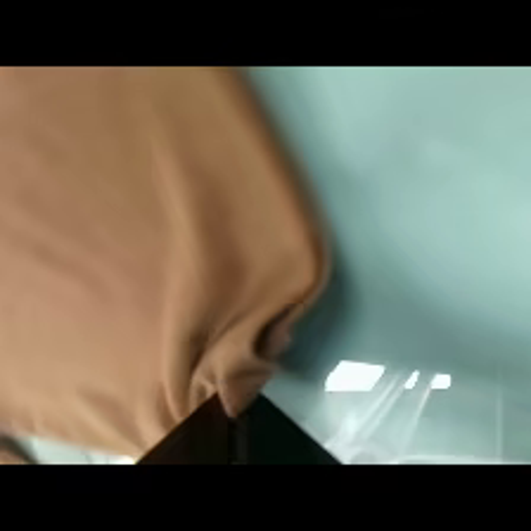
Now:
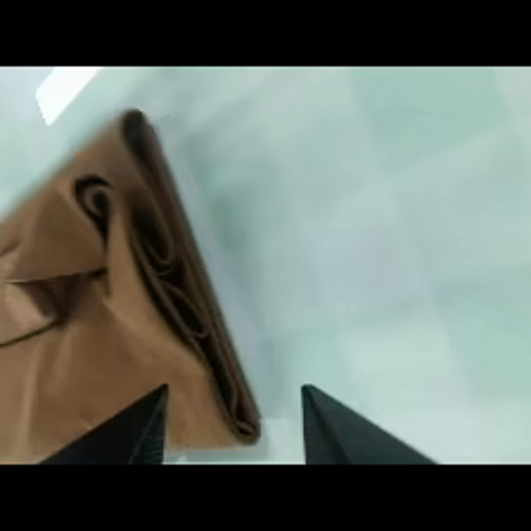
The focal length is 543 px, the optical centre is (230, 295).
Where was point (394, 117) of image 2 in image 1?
out of view
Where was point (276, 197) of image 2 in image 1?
out of view
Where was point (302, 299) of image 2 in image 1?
out of view
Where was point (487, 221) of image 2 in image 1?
out of view
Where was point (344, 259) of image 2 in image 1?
out of view
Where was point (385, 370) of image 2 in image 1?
out of view
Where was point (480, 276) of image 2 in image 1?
out of view
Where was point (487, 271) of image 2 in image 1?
out of view
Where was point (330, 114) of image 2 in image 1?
out of view
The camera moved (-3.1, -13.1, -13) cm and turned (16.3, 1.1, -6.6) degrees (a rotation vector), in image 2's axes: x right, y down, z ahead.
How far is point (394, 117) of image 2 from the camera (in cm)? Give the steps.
In image 1: out of view, so can't triangulate
Estimated depth ≈ 18.1 cm
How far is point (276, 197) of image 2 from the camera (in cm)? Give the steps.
In image 1: out of view, so can't triangulate
Estimated depth ≈ 22.0 cm
